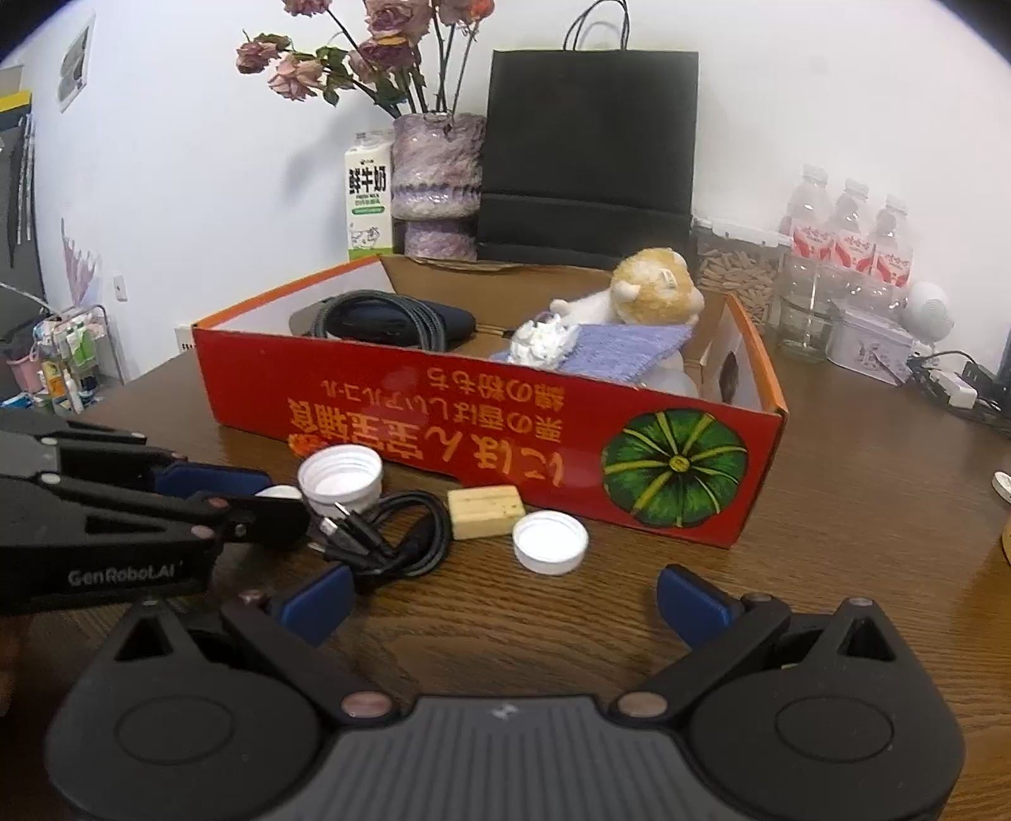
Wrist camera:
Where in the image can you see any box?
[481, 436]
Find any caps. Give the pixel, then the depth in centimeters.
[548, 542], 18.9 cm
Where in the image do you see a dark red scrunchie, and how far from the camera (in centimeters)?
no dark red scrunchie in view
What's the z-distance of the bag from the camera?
45.3 cm
